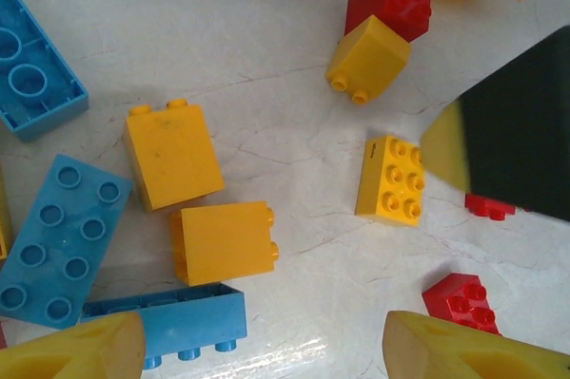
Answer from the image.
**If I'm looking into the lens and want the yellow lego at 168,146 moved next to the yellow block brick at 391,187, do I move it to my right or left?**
Left.

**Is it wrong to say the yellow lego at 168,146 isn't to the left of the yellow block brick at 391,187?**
Yes.

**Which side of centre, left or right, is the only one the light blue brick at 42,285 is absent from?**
Right.

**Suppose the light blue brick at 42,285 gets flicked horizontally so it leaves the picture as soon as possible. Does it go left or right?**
Left.

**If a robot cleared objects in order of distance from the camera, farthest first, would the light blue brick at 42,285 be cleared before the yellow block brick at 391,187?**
No.

